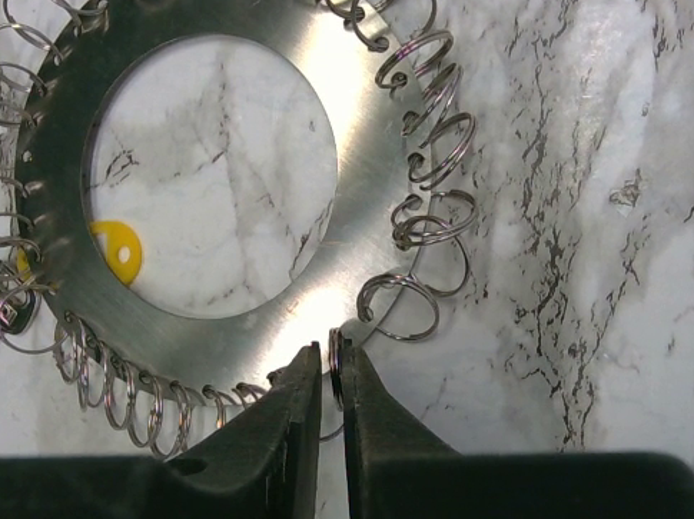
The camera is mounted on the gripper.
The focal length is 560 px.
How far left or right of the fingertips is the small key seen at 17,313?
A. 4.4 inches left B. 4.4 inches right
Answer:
A
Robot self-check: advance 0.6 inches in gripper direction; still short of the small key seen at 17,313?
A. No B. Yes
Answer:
B
